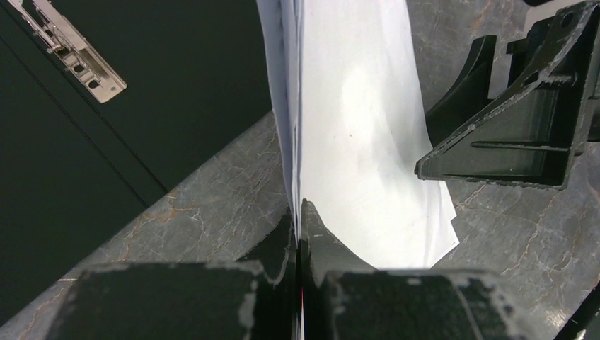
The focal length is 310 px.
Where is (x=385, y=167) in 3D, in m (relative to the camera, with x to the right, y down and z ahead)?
(0.060, -0.003, 0.231)

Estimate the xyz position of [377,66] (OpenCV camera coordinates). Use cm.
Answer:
(5.1, -7.5, 21.7)

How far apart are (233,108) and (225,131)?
0.025m

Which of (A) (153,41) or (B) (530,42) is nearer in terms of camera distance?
(B) (530,42)

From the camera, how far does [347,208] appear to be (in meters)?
0.223

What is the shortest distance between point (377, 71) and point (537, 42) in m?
0.101

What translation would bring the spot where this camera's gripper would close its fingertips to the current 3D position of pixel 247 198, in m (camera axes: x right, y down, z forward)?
(-0.049, 0.006, 0.122)

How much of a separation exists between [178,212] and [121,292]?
0.813 ft

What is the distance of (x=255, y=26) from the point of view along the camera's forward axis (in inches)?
12.53

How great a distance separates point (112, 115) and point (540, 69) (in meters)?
0.323

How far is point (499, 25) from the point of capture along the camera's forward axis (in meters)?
0.360

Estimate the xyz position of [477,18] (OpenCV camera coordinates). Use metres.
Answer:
(0.204, -0.181, 0.359)

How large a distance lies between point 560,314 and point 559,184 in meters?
0.182

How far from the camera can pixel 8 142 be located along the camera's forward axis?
10.20 inches

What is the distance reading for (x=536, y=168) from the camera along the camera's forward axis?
0.187 metres

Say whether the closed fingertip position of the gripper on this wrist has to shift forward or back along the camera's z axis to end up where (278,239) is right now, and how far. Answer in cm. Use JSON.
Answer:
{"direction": "back", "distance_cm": 5.2}

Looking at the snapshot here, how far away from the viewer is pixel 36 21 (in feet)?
0.953

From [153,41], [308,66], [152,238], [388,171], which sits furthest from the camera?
[153,41]

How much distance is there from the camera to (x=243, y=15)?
32.0 cm

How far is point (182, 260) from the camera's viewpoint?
9.95 inches

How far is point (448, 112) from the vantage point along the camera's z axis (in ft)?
0.823

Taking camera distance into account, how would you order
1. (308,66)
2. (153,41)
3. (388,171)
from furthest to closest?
(153,41) → (388,171) → (308,66)

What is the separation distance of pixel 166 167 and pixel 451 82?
301mm

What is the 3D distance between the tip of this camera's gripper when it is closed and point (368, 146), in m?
0.094

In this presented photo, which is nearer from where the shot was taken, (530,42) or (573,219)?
(530,42)

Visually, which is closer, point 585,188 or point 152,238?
point 152,238

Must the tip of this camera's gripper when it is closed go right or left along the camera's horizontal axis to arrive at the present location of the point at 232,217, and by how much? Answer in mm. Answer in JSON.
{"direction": "left", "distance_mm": 61}
